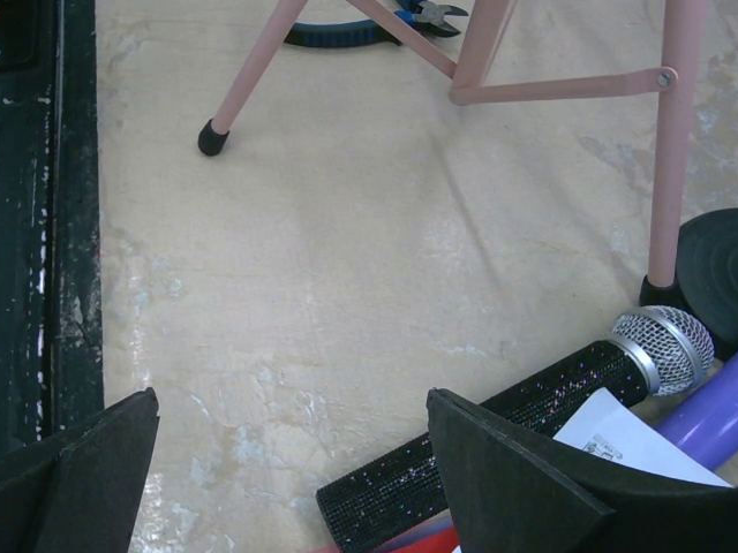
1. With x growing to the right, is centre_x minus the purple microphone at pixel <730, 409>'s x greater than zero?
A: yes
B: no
B: no
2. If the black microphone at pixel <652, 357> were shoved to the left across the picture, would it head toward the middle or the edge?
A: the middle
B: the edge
A: the middle
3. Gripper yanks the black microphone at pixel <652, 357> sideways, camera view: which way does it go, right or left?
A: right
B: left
B: left
